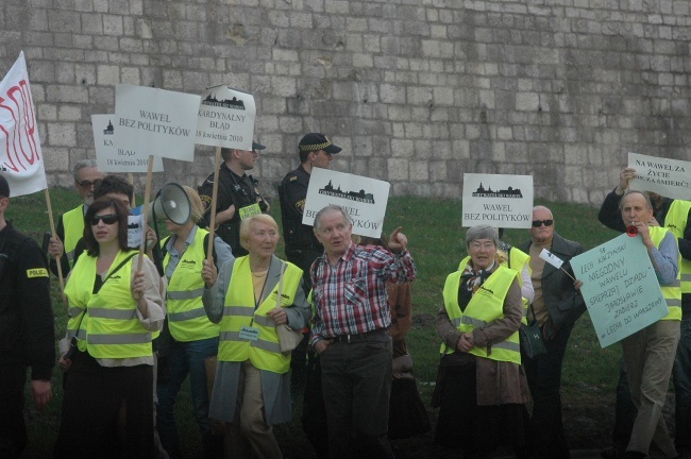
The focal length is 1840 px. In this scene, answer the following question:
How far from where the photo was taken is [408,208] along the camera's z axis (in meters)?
25.8

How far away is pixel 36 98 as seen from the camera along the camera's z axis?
2435 centimetres

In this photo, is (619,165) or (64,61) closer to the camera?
(64,61)

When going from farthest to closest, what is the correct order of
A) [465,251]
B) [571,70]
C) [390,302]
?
[571,70]
[465,251]
[390,302]

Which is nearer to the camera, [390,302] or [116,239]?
[116,239]

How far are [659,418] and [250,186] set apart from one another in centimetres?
354

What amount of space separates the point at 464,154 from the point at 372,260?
17.7 meters

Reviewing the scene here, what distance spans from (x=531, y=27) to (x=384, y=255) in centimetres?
1912

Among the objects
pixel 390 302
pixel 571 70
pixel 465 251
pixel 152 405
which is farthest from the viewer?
pixel 571 70

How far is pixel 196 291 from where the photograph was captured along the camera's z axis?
475 inches

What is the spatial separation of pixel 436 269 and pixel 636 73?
1200 cm

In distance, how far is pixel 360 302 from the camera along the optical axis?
37.0 ft

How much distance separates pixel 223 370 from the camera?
11.5 m

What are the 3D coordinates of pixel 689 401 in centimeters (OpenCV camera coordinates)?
(242, 121, 1293)

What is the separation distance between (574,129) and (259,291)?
1940cm

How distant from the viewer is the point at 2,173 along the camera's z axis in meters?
11.5

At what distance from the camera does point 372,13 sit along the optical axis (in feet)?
91.6

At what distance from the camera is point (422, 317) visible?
17.8m

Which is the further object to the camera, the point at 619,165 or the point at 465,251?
the point at 619,165

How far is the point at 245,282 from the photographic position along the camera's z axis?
38.3 feet

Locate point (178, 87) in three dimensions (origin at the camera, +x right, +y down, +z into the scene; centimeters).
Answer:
(-234, -199, 2568)

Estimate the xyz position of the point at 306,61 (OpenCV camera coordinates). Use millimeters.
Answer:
(-574, -2492, 27147)

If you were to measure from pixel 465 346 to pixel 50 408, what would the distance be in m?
3.19
